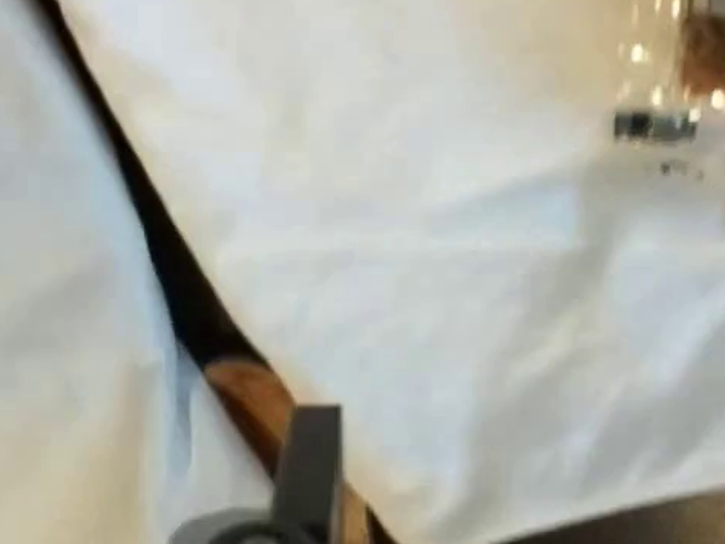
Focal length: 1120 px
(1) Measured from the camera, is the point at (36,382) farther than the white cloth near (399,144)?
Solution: Yes
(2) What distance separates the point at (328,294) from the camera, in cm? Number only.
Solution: 30.4
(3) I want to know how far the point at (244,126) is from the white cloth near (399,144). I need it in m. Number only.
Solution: 0.039
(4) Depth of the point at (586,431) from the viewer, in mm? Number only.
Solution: 301
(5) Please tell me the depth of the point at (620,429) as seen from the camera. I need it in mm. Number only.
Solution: 299
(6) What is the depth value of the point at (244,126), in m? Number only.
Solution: 0.286
